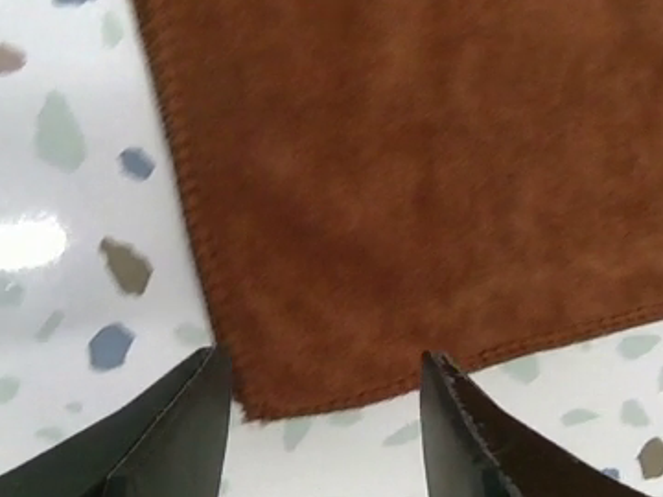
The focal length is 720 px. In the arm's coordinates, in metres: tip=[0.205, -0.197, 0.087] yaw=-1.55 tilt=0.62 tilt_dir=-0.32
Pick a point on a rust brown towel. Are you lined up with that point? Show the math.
Rust brown towel: at (523, 74)
Where the gripper would land, going straight down: (275, 262)
Offset right in the image ≈ 0.077 m
Offset up in the image ≈ 0.056 m
Image right, in the arm's axes = (cos(yaw), sin(yaw)) = (cos(-1.55), sin(-1.55)) = (0.021, -1.000)
Image up, in the arm's axes = (-sin(yaw), cos(yaw)) = (1.000, 0.021)
Move = offset right × image right + offset up × image up = 0.077 × (0.021, -1.000) + 0.056 × (1.000, 0.021) = (0.058, -0.076) m
Goal = tip + move = (0.205, -0.197) + (0.058, -0.076) = (0.263, -0.273) m
Length of the move = √(0.058² + (-0.076)²) = 0.096 m
Lined up (within 0.02 m)? 0.096 ≥ 0.02, so no
